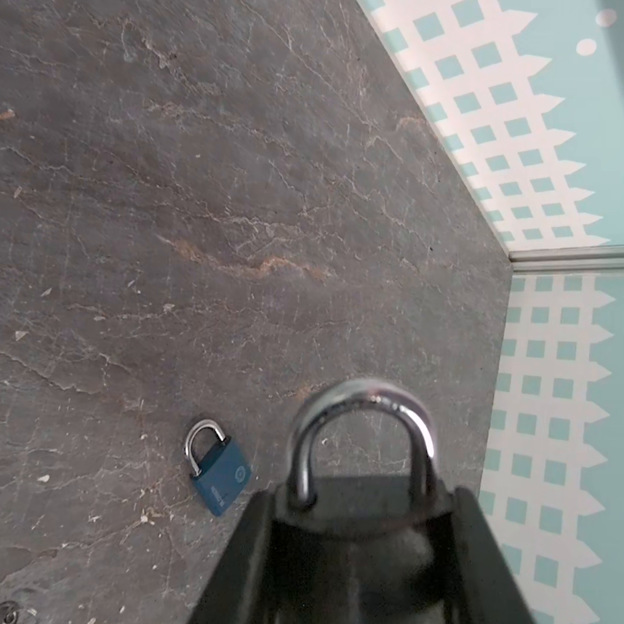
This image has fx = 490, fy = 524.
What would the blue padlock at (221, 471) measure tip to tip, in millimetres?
Maybe 58 millimetres.
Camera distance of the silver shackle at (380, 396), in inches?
The camera is 3.5 inches from the silver shackle at (380, 396).
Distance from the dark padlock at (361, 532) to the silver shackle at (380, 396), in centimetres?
Around 2.2 centimetres.
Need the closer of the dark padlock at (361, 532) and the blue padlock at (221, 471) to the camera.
Going with the dark padlock.
